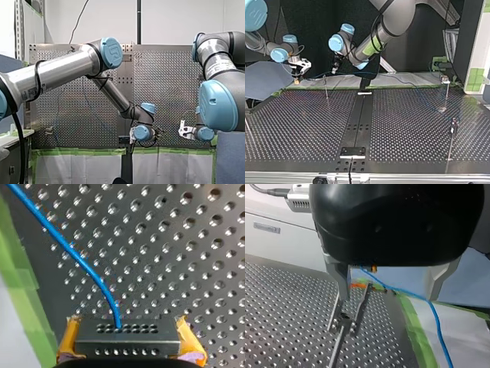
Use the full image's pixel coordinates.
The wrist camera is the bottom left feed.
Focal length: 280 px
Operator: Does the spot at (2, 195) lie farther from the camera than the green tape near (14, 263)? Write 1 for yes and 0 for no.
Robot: 0
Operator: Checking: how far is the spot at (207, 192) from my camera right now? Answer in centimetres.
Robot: 21.4
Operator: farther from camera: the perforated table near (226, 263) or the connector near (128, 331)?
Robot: perforated table
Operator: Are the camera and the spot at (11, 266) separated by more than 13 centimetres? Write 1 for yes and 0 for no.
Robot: 1
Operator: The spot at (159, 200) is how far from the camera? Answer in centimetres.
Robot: 22.9
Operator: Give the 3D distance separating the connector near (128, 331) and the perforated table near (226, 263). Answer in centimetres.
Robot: 15.5
